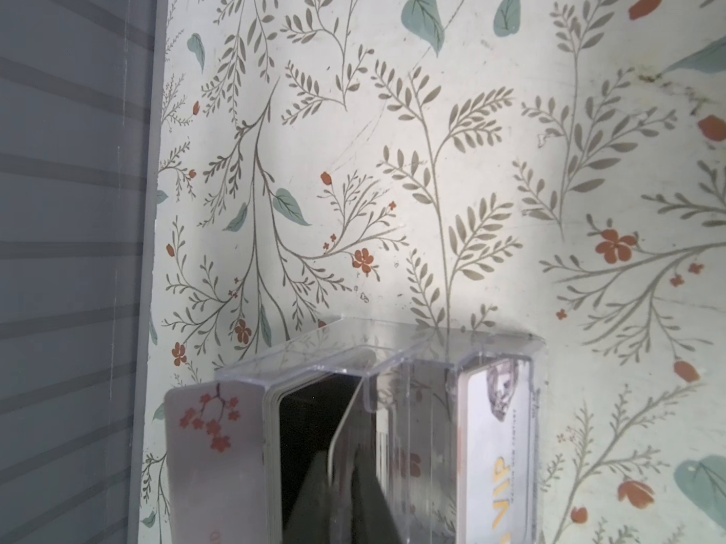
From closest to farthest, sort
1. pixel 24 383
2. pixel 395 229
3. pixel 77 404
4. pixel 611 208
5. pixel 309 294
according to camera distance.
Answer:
pixel 611 208, pixel 395 229, pixel 309 294, pixel 24 383, pixel 77 404

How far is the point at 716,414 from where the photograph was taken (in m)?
0.14

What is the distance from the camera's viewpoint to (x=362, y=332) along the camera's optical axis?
0.19 meters

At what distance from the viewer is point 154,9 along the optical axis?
0.28m

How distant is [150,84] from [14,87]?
0.10m

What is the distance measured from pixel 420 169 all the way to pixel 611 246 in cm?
8.8

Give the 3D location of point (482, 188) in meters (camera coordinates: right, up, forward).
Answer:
(0.056, 0.037, 0.169)

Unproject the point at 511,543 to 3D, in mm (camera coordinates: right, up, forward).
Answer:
(63, -109, 152)

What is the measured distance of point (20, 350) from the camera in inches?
9.72

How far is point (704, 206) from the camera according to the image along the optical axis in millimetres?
138

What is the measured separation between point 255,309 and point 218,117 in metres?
0.13

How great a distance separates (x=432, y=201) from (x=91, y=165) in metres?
0.28

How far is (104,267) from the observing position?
290mm

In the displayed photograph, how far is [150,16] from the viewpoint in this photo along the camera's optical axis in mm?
284

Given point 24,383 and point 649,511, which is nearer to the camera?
point 649,511

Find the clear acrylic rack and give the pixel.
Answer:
(404, 350)

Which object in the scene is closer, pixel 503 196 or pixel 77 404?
pixel 503 196

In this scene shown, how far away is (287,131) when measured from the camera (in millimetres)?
214
